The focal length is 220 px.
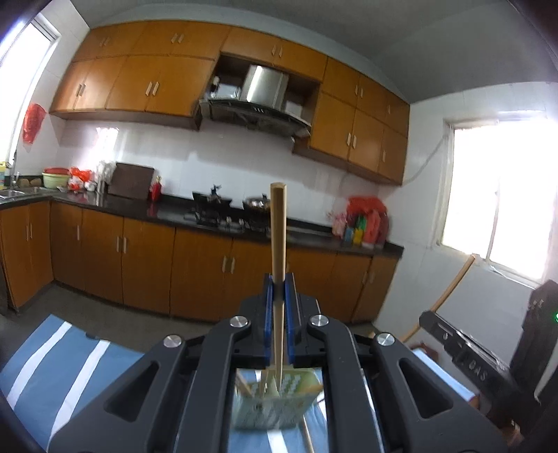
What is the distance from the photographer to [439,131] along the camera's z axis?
1460 mm

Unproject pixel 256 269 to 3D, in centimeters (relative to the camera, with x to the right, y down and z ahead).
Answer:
(-15.3, 29.1, 144.5)

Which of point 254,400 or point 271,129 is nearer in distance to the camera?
point 254,400

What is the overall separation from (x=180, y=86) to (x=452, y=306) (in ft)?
8.795

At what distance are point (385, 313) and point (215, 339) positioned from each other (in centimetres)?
223.3

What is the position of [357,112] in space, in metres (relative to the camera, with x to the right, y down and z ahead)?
(0.721, -1.048, 1.648)

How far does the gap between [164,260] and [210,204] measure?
50.3 centimetres

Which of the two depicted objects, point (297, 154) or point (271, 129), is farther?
point (297, 154)

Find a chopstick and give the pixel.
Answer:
[278, 237]

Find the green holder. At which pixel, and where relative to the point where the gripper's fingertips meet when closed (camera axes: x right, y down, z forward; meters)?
(268, 404), offset (-0.014, 0.229, 0.108)

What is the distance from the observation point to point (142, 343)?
100.8cm

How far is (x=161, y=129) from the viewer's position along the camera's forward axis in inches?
61.73

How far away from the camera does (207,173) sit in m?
1.765

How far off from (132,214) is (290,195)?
137.4cm

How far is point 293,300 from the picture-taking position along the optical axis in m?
0.094

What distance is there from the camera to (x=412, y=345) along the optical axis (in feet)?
4.634

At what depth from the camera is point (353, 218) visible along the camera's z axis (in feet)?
6.853

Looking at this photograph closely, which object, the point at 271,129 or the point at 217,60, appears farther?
the point at 271,129

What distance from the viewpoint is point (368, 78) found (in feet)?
5.282
